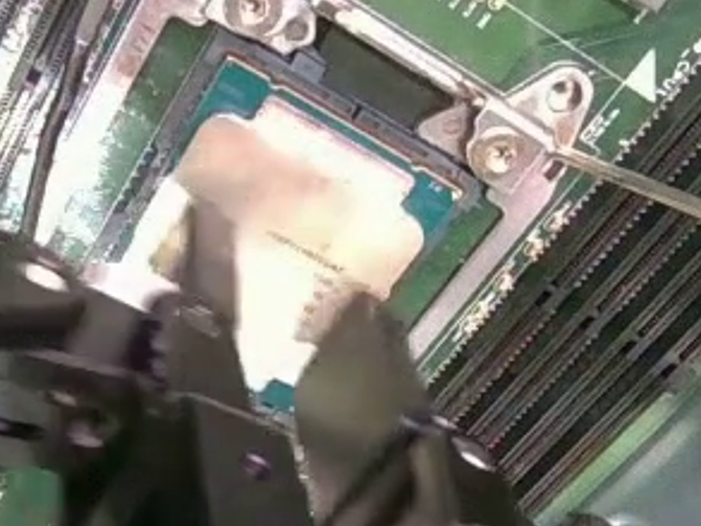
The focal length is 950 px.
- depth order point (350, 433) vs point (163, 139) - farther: point (163, 139)
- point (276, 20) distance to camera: 14.7 cm
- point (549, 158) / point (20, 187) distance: 9.0 cm
